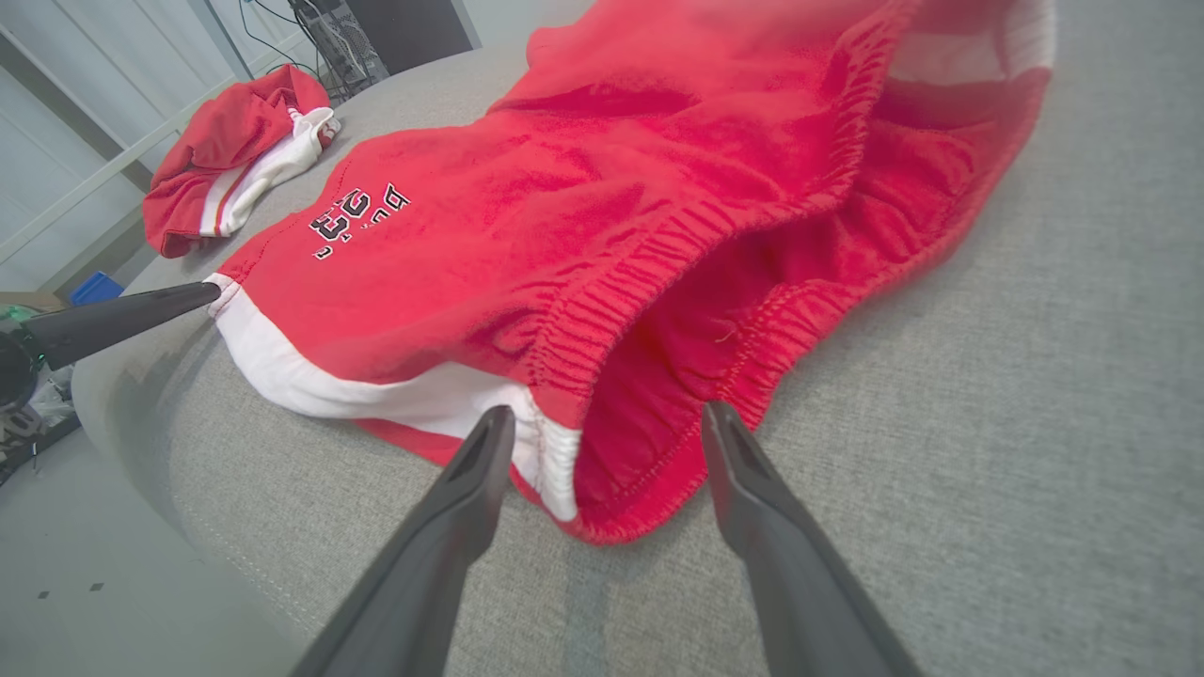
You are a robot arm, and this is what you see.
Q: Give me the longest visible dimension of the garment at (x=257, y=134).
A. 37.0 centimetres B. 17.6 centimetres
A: B. 17.6 centimetres
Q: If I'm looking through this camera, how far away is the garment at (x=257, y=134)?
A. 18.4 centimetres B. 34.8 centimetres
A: B. 34.8 centimetres
